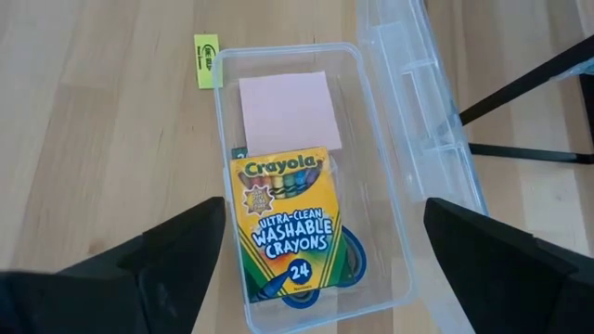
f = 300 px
distance, fingertips to the yellow block (centimeters) = 22.1
the crayon box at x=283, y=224 offset from fingertips along pointing direction (centimeters) = 8.3
sideways move to the crayon box (centimeters; use signs: + is left) = 1.7
Image-frame vertical shift to point the gripper at the crayon box = down
